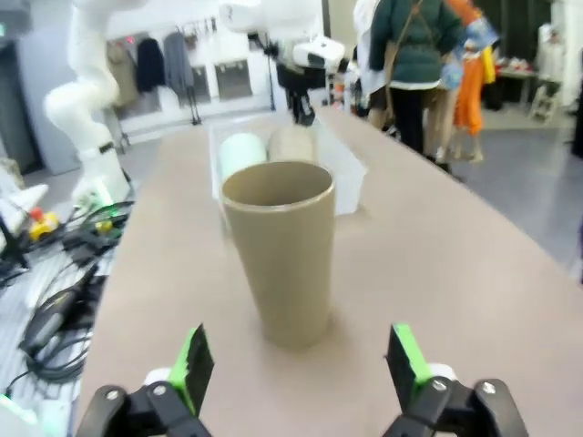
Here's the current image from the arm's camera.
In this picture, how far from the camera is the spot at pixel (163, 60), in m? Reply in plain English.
The spot at pixel (163, 60) has a depth from the camera of 3.3 m.
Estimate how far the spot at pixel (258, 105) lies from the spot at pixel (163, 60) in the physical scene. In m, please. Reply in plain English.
Taking depth into account, the spot at pixel (163, 60) and the spot at pixel (258, 105) are 1.3 m apart.
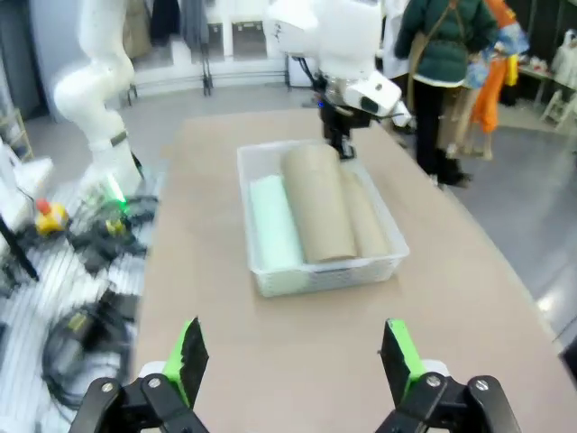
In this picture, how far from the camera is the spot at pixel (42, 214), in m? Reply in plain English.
The spot at pixel (42, 214) has a depth from the camera of 0.7 m.
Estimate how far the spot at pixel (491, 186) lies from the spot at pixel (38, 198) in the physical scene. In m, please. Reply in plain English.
Taking depth into account, the spot at pixel (38, 198) and the spot at pixel (491, 186) are 2.8 m apart.
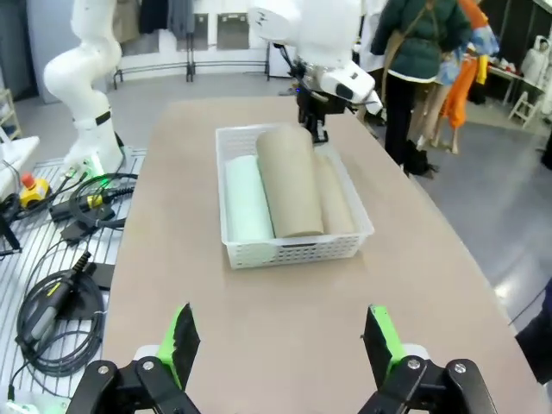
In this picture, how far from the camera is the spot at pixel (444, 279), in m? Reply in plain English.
The spot at pixel (444, 279) has a depth from the camera of 0.5 m.
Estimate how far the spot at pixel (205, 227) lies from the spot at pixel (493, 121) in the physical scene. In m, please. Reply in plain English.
Taking depth into account, the spot at pixel (493, 121) and the spot at pixel (205, 227) are 4.6 m apart.
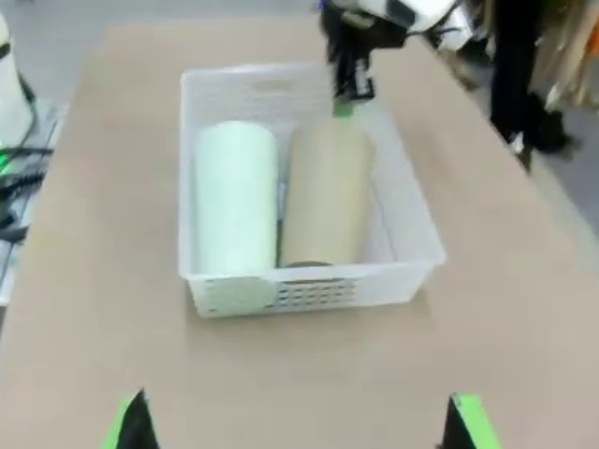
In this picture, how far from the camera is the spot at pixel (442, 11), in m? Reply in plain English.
The spot at pixel (442, 11) has a depth from the camera of 0.4 m.
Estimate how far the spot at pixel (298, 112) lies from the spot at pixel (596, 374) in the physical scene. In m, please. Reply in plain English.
Taking depth into account, the spot at pixel (596, 374) and the spot at pixel (298, 112) are 0.4 m apart.
